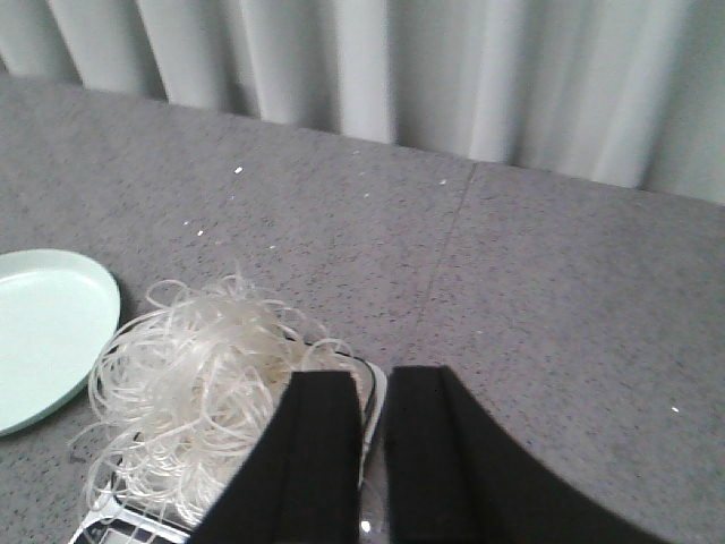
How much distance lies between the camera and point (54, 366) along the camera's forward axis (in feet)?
1.43

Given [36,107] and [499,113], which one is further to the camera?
[36,107]

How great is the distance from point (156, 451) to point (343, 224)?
0.29 meters

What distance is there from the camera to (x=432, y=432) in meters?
0.09

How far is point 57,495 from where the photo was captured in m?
0.37

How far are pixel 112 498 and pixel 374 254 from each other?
283mm

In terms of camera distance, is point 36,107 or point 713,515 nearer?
point 713,515

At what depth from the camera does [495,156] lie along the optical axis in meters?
0.61

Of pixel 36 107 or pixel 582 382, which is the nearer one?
pixel 582 382

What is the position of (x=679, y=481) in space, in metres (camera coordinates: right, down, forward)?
(0.213, 0.147, 0.374)

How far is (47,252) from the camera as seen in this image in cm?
50.1

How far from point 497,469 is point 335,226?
475 mm

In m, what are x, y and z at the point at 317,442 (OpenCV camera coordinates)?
(-0.006, 0.028, 0.085)

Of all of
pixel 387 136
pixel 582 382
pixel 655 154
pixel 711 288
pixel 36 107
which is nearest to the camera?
pixel 582 382

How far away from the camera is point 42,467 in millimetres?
384

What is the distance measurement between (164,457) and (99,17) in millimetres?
579

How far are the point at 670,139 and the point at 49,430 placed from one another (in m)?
0.60

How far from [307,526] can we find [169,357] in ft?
0.87

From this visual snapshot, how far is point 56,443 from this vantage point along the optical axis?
15.57 inches

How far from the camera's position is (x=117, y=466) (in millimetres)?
342

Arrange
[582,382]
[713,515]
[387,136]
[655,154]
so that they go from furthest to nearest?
[387,136] → [655,154] → [582,382] → [713,515]

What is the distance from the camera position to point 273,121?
0.68 metres

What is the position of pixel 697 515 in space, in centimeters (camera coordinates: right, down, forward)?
(21.6, 16.4, 35.9)
